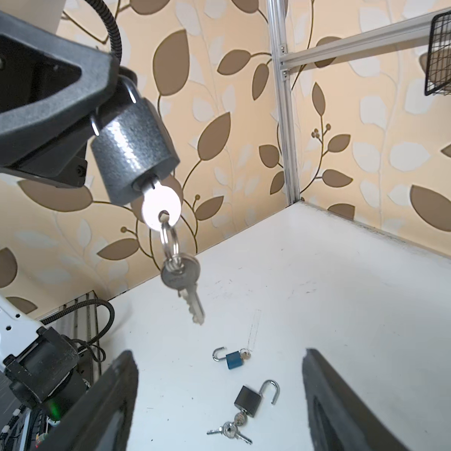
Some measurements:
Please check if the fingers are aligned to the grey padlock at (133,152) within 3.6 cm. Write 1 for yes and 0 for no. 0
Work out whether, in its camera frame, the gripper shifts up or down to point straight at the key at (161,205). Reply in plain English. Go up to aim at the key at (161,205).
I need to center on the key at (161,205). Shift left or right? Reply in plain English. Should be left.
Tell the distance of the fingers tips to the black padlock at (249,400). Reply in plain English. 35.2 cm, roughly.
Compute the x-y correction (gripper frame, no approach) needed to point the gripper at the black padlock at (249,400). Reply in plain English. You'd move 4.6 cm right and 31.0 cm down.
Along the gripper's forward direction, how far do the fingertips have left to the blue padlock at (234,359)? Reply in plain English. 22.8 cm ahead.
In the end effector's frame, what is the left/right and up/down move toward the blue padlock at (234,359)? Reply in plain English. The gripper should go 2.8 cm right and 31.4 cm down.
